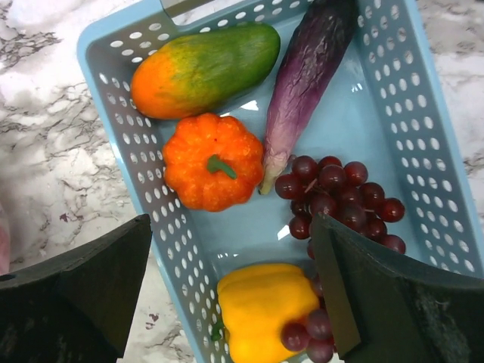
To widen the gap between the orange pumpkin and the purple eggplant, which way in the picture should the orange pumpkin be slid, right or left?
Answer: left
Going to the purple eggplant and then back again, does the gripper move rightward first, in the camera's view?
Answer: yes
